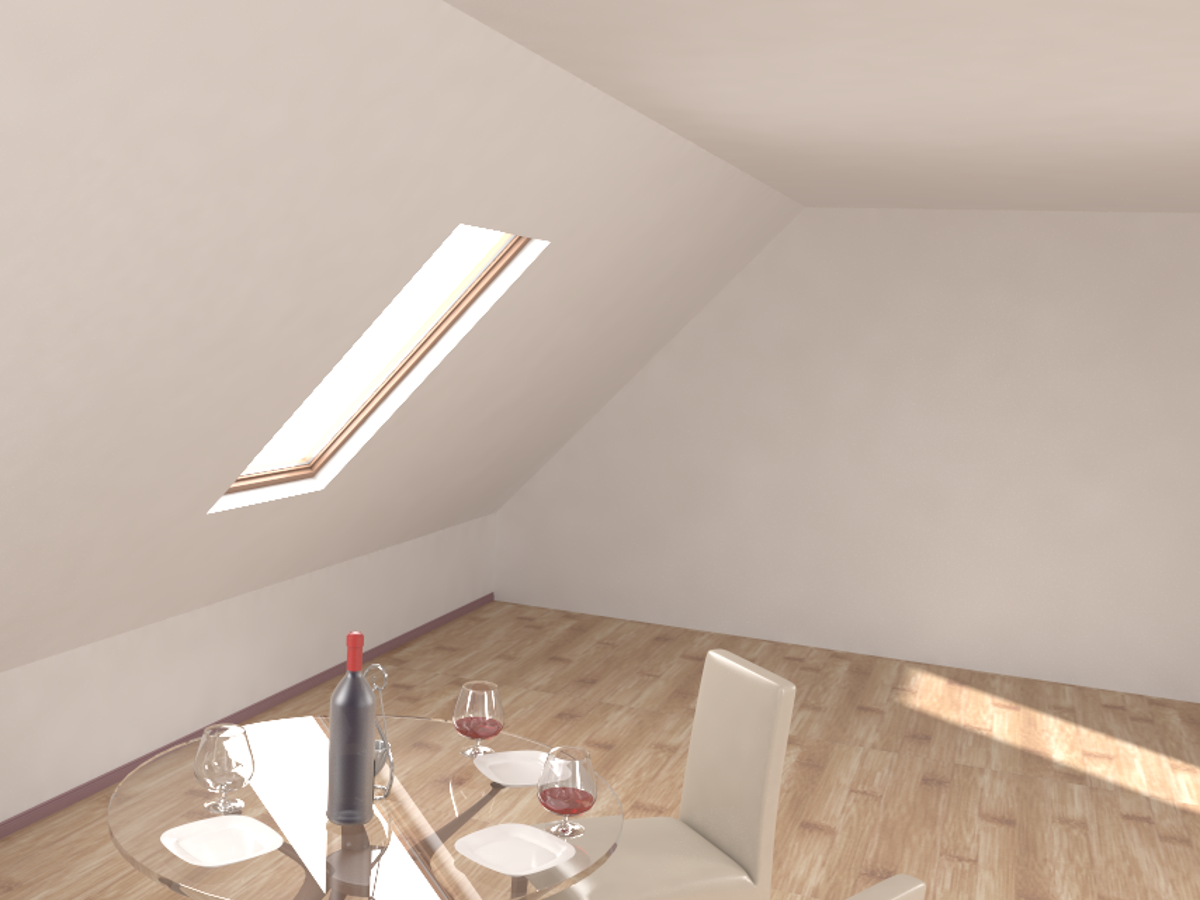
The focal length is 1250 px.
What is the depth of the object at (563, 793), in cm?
281.3
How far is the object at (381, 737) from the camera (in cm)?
294.2
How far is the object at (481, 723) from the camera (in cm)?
327.8
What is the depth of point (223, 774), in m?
2.781
